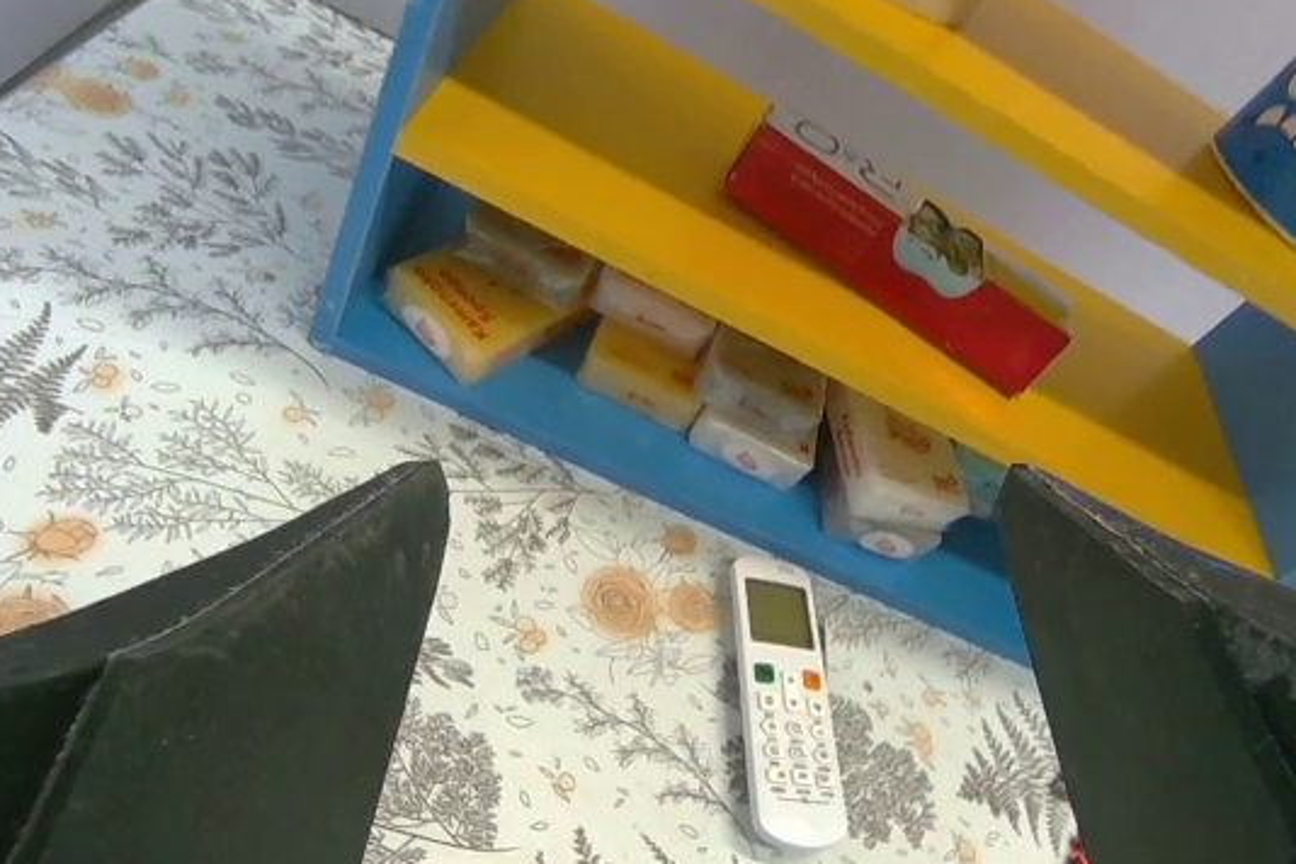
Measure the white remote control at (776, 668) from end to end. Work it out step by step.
Physical size ≈ 14.3 cm
Opposite edges: (759, 556), (804, 851)
Apparent size = √((804 - 759)² + (851 - 556)²) = 298 px
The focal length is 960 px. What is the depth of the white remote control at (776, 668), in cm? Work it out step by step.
Depth = focal length · physical size / apparent size = 960 · 14.3 / 298 = 46.1 cm
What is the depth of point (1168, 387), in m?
0.584
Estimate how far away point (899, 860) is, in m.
0.450
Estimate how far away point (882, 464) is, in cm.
52.2
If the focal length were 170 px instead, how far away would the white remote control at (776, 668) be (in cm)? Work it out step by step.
Depth = focal length · physical size / apparent size = 170 · 14.3 / 298 = 8.2 cm
